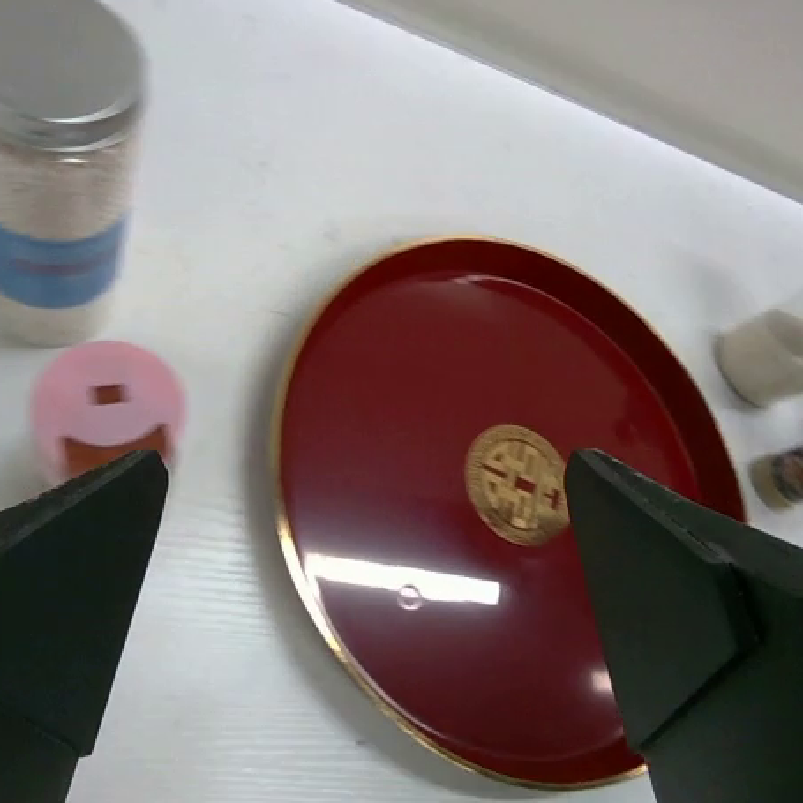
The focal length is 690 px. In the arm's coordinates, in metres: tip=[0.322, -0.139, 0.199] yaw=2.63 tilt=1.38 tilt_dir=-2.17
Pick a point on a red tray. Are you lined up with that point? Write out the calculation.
Red tray: pixel (445, 383)
Going straight down, the gripper lands at: (195, 607)
Error right in the picture ~ 0.126 m
Error up in the picture ~ 0.133 m
Picture right, in the arm's axes = (cos(yaw), sin(yaw)) = (cos(2.63), sin(2.63)) = (-0.872, 0.490)
Picture up, in the arm's axes = (-sin(yaw), cos(yaw)) = (-0.490, -0.872)
Move = error right * picture right + error up * picture up = 0.126 * (-0.872, 0.490) + 0.133 * (-0.490, -0.872) = (-0.175, -0.054) m
Goal = tip + move = (0.322, -0.139) + (-0.175, -0.054) = (0.147, -0.193) m
Distance to move = sqrt((-0.175)**2 + (-0.054)**2) = 0.183 m
Lined up (within 0.02 m)? 0.183 >= 0.02, so no
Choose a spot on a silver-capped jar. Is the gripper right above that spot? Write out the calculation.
Silver-capped jar: pixel (37, 66)
Going straight down, the gripper lands at: (195, 607)
Error right in the picture ~ -0.091 m
Error up in the picture ~ 0.125 m
Picture right, in the arm's axes = (cos(yaw), sin(yaw)) = (cos(2.63), sin(2.63)) = (-0.872, 0.490)
Picture up, in the arm's axes = (-sin(yaw), cos(yaw)) = (-0.490, -0.872)
Move = error right * picture right + error up * picture up = -0.091 * (-0.872, 0.490) + 0.125 * (-0.490, -0.872) = (0.018, -0.154) m
Goal = tip + move = (0.322, -0.139) + (0.018, -0.154) = (0.340, -0.293) m
Distance to move = sqrt(0.018**2 + (-0.154)**2) = 0.155 m
Lined up (within 0.02 m)? 0.155 >= 0.02, so no
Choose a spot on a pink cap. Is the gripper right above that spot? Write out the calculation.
Pink cap: pixel (108, 397)
Going straight down, the gripper lands at: (195, 607)
Error right in the picture ~ -0.053 m
Error up in the picture ~ 0.043 m
Picture right, in the arm's axes = (cos(yaw), sin(yaw)) = (cos(2.63), sin(2.63)) = (-0.872, 0.490)
Picture up, in the arm's axes = (-sin(yaw), cos(yaw)) = (-0.490, -0.872)
Move = error right * picture right + error up * picture up = -0.053 * (-0.872, 0.490) + 0.043 * (-0.490, -0.872) = (0.025, -0.063) m
Goal = tip + move = (0.322, -0.139) + (0.025, -0.063) = (0.347, -0.202) m
Distance to move = sqrt(0.025**2 + (-0.063)**2) = 0.068 m
Lined up (within 0.02 m)? 0.068 >= 0.02, so no
